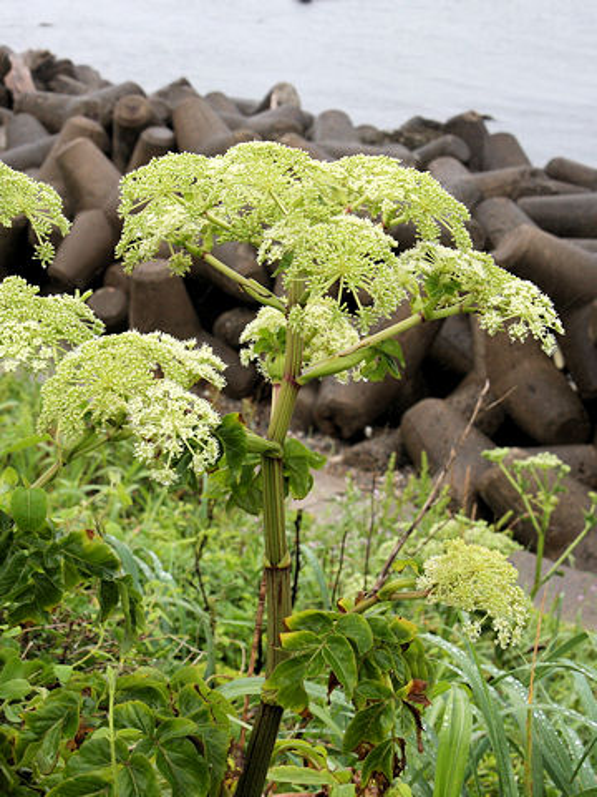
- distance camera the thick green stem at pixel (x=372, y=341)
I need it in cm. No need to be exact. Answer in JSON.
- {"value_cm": 128}
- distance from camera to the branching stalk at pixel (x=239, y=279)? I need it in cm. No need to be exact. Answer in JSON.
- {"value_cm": 128}
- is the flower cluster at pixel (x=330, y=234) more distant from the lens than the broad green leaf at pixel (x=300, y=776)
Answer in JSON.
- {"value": false}
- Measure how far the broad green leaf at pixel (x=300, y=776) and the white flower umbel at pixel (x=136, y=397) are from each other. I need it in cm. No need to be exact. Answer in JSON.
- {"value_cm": 46}
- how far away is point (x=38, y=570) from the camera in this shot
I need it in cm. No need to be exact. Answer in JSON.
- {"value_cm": 128}
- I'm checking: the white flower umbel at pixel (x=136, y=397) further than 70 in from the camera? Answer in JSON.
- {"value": false}
